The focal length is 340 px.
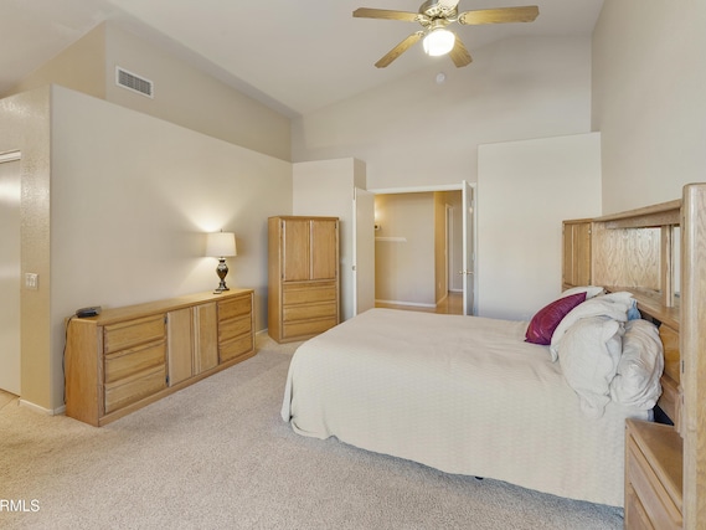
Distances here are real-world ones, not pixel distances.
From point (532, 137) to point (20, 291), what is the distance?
5.56 meters

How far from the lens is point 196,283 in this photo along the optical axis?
376 centimetres

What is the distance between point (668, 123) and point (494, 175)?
6.60 feet

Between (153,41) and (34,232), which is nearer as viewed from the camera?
(34,232)

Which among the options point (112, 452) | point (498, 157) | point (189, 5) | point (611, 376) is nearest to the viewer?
point (611, 376)

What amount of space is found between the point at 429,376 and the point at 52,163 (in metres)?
3.01

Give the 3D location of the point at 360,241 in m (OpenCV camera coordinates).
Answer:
(0.11, -0.34, 4.94)

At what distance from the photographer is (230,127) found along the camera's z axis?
468 centimetres

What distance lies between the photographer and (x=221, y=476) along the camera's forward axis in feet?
6.21

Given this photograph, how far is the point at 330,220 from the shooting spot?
15.3 feet

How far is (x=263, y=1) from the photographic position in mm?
3167

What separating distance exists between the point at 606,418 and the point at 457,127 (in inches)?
166

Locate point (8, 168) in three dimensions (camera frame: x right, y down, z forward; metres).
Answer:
(-2.83, -0.79, 2.74)

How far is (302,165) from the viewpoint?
17.6 feet

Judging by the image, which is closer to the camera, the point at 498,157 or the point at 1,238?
the point at 1,238

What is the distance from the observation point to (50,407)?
8.24 feet

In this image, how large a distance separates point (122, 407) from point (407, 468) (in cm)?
212

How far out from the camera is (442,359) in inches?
78.9

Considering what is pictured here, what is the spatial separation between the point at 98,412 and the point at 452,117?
5124mm

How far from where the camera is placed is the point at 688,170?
6.28 ft

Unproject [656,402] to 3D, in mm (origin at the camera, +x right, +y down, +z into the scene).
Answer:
(1366, 618, 1551)

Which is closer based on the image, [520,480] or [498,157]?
[520,480]

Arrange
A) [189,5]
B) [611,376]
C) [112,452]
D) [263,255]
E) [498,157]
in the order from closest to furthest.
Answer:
[611,376] < [112,452] < [189,5] < [498,157] < [263,255]
